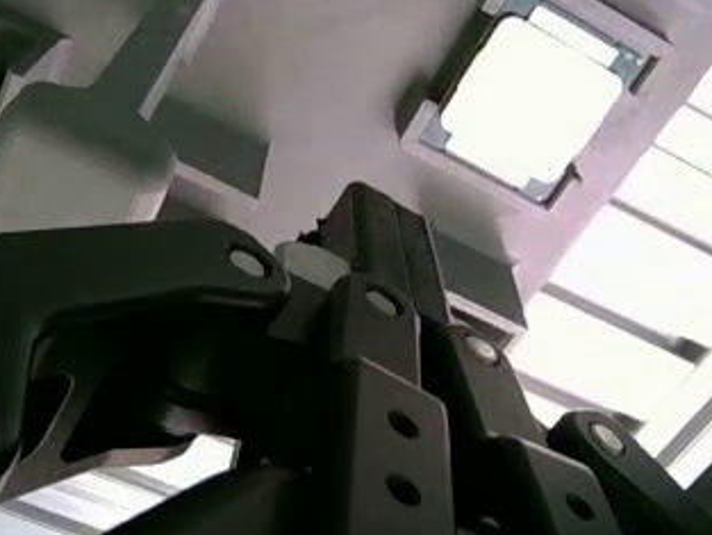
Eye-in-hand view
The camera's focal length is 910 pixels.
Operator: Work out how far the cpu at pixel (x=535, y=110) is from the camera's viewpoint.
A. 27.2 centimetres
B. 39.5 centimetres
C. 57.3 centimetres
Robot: A
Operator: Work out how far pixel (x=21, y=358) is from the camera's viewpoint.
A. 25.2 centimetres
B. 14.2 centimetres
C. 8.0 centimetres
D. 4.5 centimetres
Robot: C
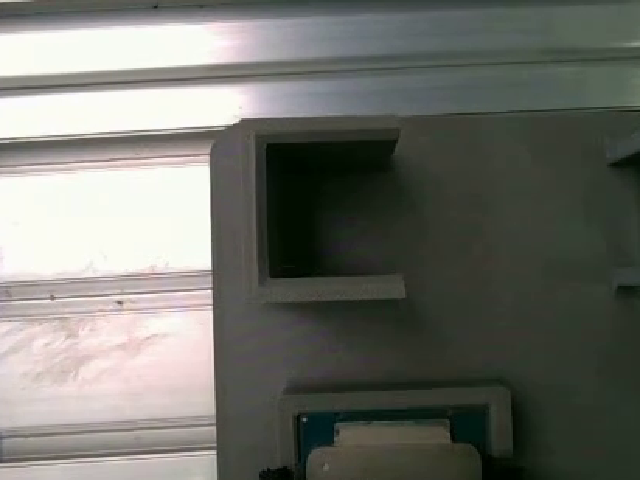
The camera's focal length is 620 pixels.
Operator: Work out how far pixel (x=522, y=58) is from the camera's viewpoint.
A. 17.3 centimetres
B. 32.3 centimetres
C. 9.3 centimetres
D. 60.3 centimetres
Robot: A
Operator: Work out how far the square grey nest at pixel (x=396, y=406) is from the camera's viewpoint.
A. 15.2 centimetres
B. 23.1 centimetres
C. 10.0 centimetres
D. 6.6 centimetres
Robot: A
